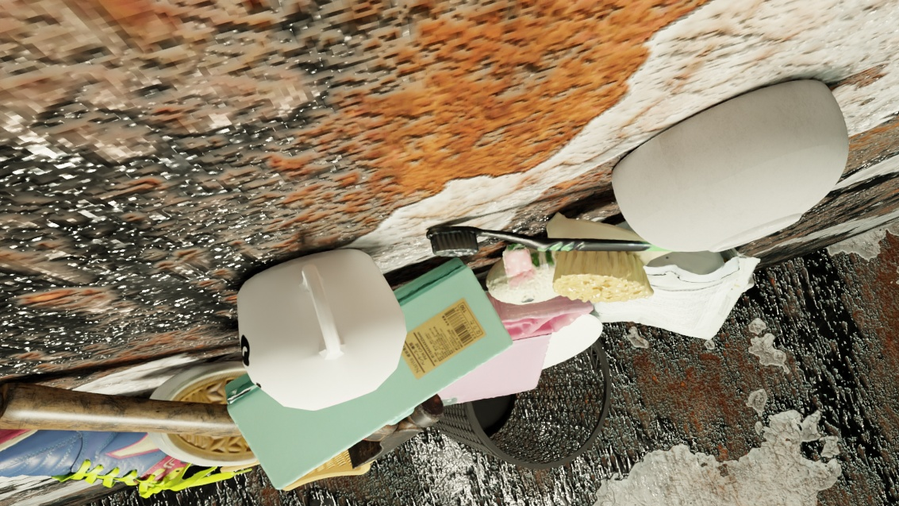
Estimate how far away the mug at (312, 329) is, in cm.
39.3
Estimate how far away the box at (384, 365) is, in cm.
49.5
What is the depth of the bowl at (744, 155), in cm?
42.7
